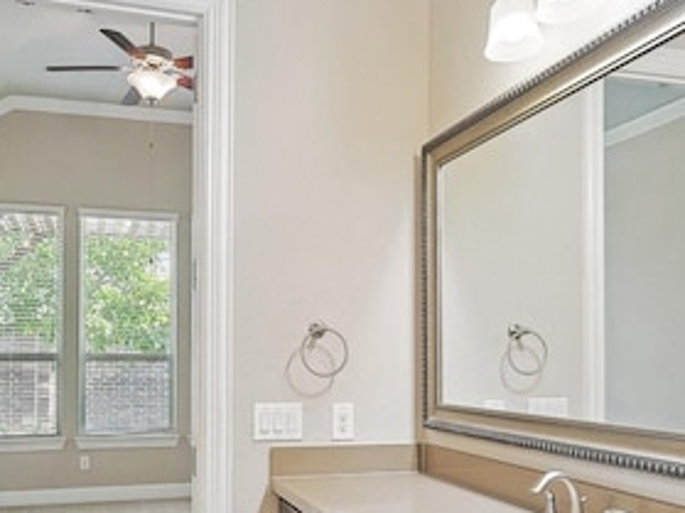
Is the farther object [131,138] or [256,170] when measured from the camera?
[131,138]

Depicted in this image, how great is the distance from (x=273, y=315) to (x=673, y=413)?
4.17 ft

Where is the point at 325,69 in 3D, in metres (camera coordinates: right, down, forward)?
(-0.06, -0.61, 2.64)

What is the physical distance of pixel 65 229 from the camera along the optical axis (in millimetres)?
6381

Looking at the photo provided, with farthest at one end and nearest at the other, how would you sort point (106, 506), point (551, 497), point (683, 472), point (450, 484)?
point (106, 506) → point (450, 484) → point (551, 497) → point (683, 472)

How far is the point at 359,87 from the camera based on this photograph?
268 cm

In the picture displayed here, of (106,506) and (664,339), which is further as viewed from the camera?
(106,506)

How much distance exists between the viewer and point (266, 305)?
246 centimetres

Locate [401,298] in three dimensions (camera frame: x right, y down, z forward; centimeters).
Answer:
(20, 15, 264)

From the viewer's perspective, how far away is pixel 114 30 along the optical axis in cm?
445

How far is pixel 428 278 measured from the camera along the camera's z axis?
2.60 meters

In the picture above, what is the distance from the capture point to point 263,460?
2402 mm

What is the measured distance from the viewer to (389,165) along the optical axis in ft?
8.81

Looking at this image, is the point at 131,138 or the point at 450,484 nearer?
the point at 450,484

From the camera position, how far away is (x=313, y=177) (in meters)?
2.57

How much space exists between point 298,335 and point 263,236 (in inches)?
13.2

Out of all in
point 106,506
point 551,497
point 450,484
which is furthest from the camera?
point 106,506

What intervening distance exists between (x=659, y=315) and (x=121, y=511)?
5.31 m

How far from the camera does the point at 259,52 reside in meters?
2.56

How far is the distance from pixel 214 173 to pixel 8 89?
14.5ft

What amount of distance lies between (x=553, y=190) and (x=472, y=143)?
40 centimetres

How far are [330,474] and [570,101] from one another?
133cm

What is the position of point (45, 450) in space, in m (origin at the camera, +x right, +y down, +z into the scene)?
(-2.48, 1.62, 6.15)
